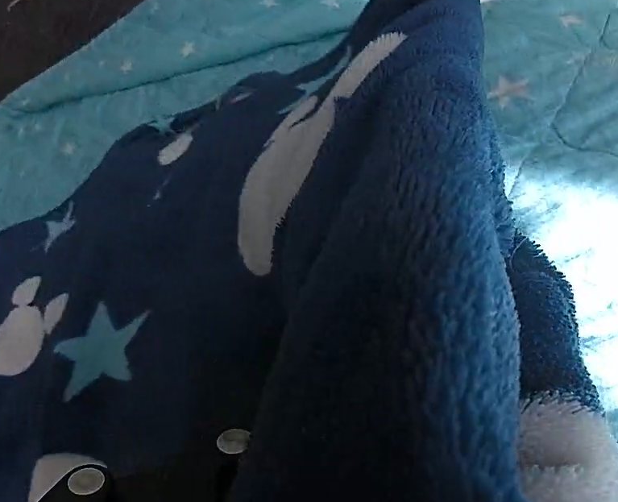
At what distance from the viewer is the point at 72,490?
0.228 feet

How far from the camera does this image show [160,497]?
0.07m

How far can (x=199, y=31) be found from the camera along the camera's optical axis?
0.59 meters

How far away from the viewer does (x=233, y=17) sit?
56.9 cm

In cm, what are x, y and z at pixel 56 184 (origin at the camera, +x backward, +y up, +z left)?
(-67.3, 9.3, 37.8)

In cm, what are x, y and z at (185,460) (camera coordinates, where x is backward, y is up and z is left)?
(-7.8, -3.6, 2.2)

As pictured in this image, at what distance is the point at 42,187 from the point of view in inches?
27.12

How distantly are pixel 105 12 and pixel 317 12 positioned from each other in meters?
0.45

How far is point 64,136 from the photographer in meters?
0.70

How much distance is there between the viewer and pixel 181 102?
0.59 m

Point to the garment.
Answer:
(382,299)

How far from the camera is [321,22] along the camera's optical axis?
20.47 inches
